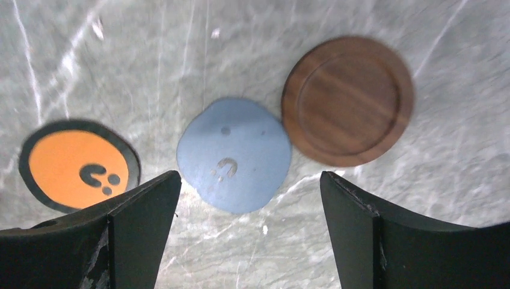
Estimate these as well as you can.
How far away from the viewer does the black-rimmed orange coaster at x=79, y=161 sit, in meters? About 0.195 meters from the camera.
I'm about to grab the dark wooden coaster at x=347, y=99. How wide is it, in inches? That'd be about 3.5 inches.
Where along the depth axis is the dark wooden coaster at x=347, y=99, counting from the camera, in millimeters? About 177 millimeters from the camera.
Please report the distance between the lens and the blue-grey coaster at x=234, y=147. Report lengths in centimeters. The blue-grey coaster at x=234, y=147 sits about 19.1 centimeters away.
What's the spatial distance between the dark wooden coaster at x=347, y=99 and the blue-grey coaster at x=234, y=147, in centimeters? Best guess: 8.6 centimeters.
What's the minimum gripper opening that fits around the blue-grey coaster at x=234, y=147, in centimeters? My estimate is 8.2 centimeters.
